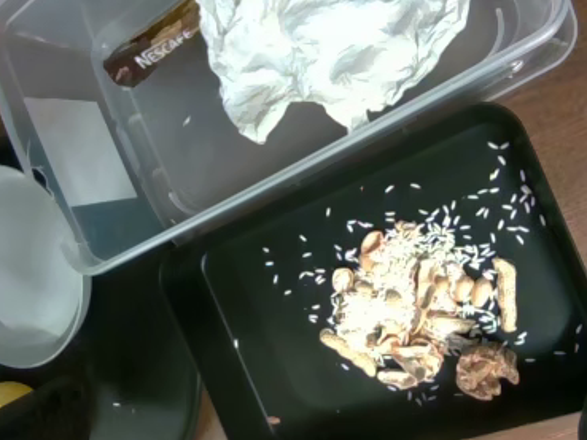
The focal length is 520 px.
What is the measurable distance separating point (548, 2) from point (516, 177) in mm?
122

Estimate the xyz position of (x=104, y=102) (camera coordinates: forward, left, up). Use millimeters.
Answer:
(416, 148, 93)

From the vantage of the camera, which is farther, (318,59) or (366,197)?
(366,197)

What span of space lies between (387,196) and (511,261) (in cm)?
9.1

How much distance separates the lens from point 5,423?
77 mm

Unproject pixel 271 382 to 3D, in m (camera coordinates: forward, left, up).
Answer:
(0.407, 0.017, -0.127)

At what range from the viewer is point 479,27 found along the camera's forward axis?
31.0 centimetres

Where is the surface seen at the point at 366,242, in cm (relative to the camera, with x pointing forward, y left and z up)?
(35.9, -5.2, -1.6)

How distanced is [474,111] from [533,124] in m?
0.037

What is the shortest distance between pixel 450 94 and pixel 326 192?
135 millimetres

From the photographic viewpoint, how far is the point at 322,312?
38.1cm

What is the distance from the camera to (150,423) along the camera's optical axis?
461 millimetres

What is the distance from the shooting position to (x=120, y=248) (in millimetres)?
356

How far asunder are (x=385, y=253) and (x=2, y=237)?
0.370m

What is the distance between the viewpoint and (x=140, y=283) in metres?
0.447

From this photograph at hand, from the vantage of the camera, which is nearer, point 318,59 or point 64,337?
point 318,59

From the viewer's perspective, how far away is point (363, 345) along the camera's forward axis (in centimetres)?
36.5

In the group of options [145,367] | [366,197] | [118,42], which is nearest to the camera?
[366,197]

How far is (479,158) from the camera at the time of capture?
1.060 feet

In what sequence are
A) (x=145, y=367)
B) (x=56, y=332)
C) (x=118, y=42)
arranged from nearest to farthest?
1. (x=118, y=42)
2. (x=145, y=367)
3. (x=56, y=332)

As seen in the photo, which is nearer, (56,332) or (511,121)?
(511,121)

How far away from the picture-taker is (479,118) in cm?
31.8

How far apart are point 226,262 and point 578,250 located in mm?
250
